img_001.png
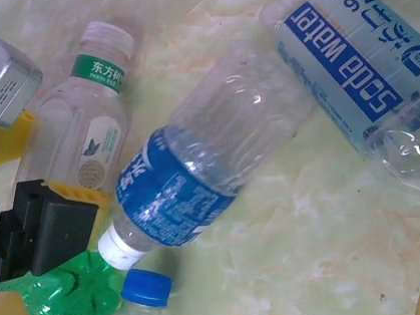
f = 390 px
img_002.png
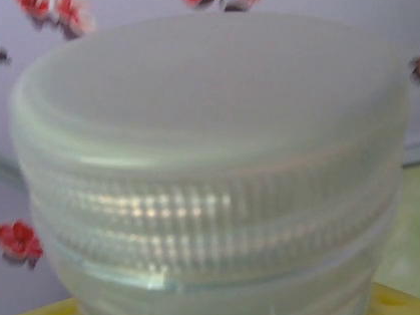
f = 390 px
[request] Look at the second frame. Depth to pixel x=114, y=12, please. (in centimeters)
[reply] 40.9 centimeters.
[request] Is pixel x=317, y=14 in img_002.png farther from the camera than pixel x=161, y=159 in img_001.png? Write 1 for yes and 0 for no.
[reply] 1
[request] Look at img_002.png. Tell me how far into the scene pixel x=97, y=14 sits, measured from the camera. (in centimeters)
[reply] 41.6 centimeters.
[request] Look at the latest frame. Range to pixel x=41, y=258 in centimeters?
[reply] 83.3 centimeters.
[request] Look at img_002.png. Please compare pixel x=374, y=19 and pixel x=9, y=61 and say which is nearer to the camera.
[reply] Pixel x=374, y=19.
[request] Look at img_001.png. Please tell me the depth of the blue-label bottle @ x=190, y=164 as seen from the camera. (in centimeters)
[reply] 21.8 centimeters.
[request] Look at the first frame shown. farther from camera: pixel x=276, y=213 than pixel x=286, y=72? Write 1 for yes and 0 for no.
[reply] 1
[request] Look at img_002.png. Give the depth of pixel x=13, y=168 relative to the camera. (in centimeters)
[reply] 80.3 centimeters.
